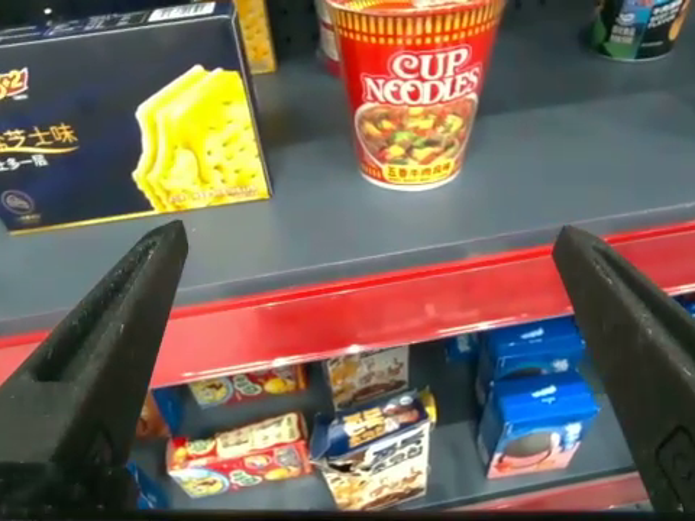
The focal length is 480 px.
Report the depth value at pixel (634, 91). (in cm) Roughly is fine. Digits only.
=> 36
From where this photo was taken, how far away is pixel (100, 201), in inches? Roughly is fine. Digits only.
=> 11
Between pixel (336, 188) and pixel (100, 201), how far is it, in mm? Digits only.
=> 136
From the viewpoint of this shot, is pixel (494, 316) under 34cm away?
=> Yes
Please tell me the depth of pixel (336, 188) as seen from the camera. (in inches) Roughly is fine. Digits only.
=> 11
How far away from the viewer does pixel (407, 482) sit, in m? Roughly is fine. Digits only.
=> 0.50
